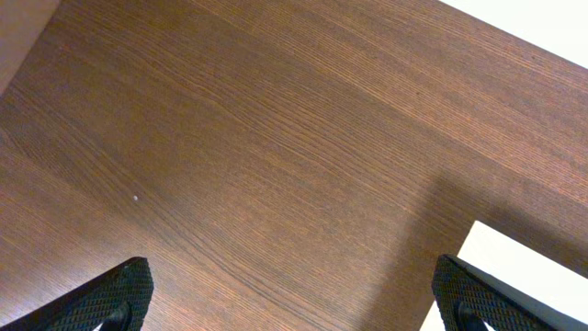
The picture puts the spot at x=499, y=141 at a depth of 34.3 cm.
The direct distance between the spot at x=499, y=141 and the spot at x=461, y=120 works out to 4.8 cm.
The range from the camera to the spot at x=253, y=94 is 36.8 cm.
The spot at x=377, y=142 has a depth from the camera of 35.2 cm.
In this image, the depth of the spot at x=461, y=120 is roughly 34.8 cm.
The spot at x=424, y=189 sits 34.3 cm from the camera.
